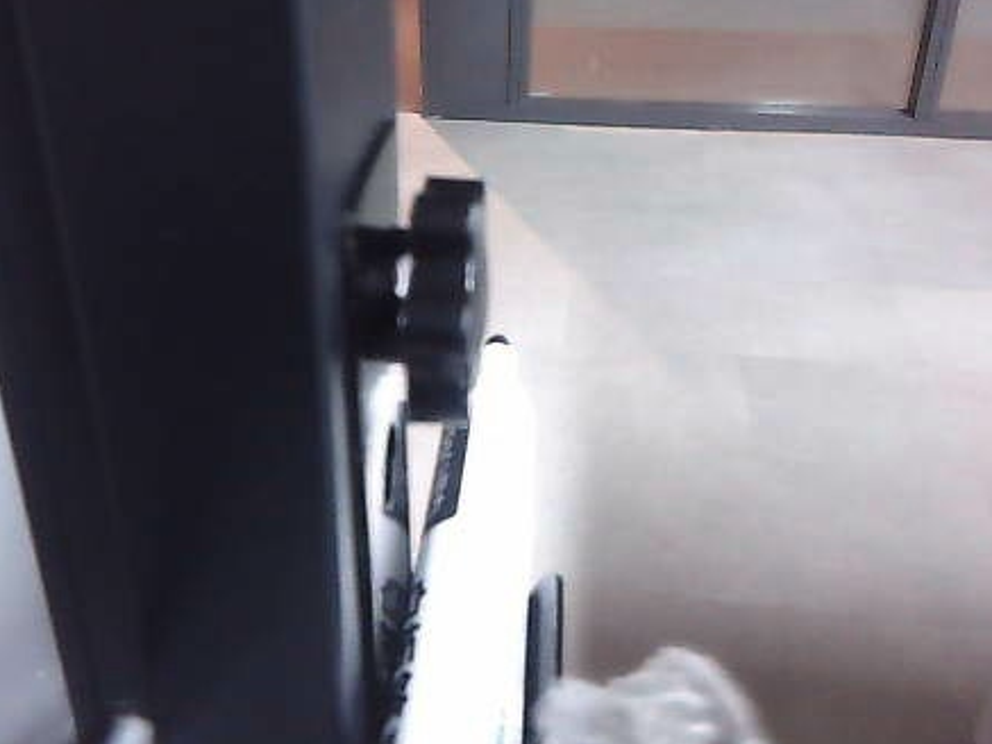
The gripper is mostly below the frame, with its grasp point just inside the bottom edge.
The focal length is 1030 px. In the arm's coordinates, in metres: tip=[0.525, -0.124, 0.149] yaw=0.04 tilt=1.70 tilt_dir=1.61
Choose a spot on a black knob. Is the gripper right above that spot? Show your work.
Black knob: at (436, 289)
Going straight down, the gripper lands at: (347, 715)
Offset right in the image ≈ 0.007 m
Offset up in the image ≈ 0.010 m
Image right, in the arm's axes = (cos(yaw), sin(yaw)) = (cos(0.04), sin(0.04)) = (0.999, 0.040)
Image up, in the arm's axes = (-sin(yaw), cos(yaw)) = (-0.040, 0.999)
Move = offset right × image right + offset up × image up = 0.007 × (0.999, 0.040) + 0.010 × (-0.040, 0.999) = (0.007, 0.010) m
Goal = tip + move = (0.525, -0.124) + (0.007, 0.010) = (0.532, -0.114) m
Distance to move = √(0.007² + 0.010²) = 0.012 m
Lined up (within 0.02 m)? 0.012 < 0.02, so yes
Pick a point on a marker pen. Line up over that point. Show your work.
Marker pen: at (466, 570)
Going straight down, the gripper lands at: (347, 715)
Offset right in the image ≈ 0.011 m
Offset up in the image ≈ 0.030 m
Image right, in the arm's axes = (cos(yaw), sin(yaw)) = (cos(0.04), sin(0.04)) = (0.999, 0.040)
Image up, in the arm's axes = (-sin(yaw), cos(yaw)) = (-0.040, 0.999)
Move = offset right × image right + offset up × image up = 0.011 × (0.999, 0.040) + 0.030 × (-0.040, 0.999) = (0.010, 0.030) m
Goal = tip + move = (0.525, -0.124) + (0.010, 0.030) = (0.535, -0.094) m
Distance to move = √(0.010² + 0.030²) = 0.032 m
Already lined up (within 0.02 m)? 0.032 ≥ 0.02, so no
